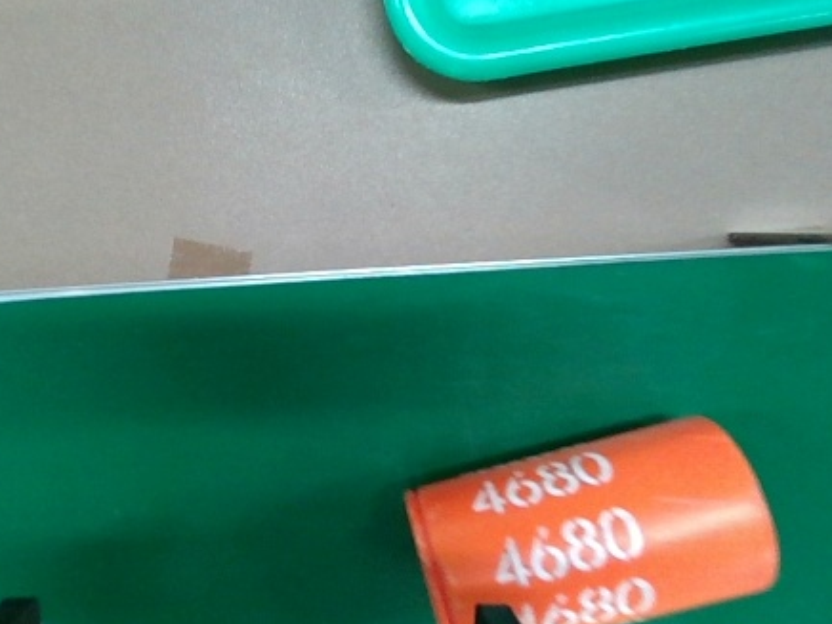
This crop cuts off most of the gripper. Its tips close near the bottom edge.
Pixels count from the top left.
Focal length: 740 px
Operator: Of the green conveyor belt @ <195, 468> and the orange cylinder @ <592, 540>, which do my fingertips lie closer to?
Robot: The green conveyor belt is the closer one.
